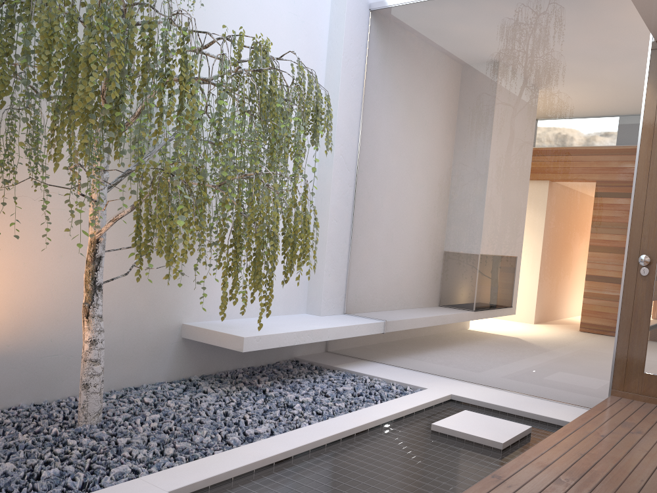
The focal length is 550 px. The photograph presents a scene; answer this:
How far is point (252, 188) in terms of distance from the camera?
2.90 m

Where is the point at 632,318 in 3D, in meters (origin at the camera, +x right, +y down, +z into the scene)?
(2.05, 0.49, 3.41)

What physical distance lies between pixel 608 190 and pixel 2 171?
3375mm

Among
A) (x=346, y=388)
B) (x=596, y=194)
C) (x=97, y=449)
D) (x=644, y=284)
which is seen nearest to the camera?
(x=97, y=449)

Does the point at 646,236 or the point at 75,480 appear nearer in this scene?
the point at 75,480

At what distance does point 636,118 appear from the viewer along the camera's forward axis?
349cm

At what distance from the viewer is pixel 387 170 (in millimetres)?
5040

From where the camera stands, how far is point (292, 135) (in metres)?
3.58

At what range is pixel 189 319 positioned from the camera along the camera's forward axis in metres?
4.46

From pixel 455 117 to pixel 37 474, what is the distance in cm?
352

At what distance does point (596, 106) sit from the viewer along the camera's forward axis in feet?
12.1

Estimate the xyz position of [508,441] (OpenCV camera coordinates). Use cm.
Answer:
(102, 112, 299)

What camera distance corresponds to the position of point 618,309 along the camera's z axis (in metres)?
3.49

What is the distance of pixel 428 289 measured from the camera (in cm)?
466

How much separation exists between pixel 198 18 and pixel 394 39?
5.27 feet

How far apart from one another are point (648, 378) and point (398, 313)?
2.21m

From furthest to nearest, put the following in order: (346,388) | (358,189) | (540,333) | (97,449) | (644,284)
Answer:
(358,189), (346,388), (540,333), (644,284), (97,449)

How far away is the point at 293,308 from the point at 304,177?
2053mm

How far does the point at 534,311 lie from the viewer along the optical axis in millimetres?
3947

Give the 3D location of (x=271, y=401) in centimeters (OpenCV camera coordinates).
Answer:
(-36, 104, 387)

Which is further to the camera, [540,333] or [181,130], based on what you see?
[540,333]

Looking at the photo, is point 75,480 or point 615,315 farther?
point 615,315

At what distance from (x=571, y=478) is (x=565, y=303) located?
1861 mm
